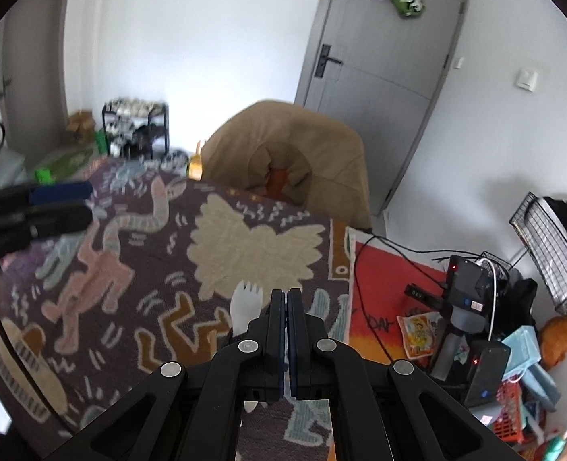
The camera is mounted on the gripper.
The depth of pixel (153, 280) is 0.34 meters.
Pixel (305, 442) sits 0.21 meters from the camera.
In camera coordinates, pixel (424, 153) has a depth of 1.26 meters.
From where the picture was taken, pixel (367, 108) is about 1.34 meters away.
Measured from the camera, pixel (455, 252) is 0.75 meters away.
